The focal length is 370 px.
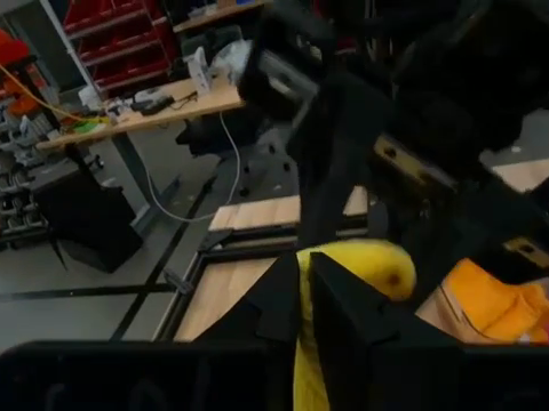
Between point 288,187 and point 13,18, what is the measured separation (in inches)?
174.83

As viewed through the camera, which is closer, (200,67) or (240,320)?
(240,320)

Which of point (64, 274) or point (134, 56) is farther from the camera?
point (134, 56)

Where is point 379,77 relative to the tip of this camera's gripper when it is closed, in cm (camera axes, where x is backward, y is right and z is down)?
(-3.9, 3.1, -7.2)

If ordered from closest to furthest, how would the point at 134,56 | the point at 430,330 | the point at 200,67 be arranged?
the point at 430,330 < the point at 200,67 < the point at 134,56

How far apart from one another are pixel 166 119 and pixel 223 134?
0.47m

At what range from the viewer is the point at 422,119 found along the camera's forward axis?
0.16m

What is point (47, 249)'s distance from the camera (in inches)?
115.09

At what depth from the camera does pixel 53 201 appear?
2051mm

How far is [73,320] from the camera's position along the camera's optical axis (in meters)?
2.11

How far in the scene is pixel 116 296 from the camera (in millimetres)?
2179

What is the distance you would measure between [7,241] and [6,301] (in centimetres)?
70.2

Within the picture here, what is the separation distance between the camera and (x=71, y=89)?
485.6 cm

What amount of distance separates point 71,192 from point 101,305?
0.68 metres

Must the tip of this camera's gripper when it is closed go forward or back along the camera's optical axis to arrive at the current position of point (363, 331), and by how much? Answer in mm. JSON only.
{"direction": "back", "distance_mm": 47}

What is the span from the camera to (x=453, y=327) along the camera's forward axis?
44.8cm

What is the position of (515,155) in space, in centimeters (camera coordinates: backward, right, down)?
(-213.3, 140.0, -28.9)

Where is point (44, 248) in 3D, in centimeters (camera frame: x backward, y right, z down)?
(-296.0, -185.6, 34.6)

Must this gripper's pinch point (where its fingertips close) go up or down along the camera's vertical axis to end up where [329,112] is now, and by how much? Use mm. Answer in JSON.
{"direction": "up", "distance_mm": 59}

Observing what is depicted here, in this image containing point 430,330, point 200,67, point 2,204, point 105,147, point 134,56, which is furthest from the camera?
point 134,56

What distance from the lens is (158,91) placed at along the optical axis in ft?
8.01

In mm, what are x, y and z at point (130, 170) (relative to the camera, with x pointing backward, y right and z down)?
(-2673, -1037, -251)

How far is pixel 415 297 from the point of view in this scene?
0.14m

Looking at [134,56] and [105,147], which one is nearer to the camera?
[105,147]

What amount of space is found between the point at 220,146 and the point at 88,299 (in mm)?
1261

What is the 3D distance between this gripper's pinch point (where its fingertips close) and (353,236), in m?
0.53

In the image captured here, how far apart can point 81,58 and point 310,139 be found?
5.27m
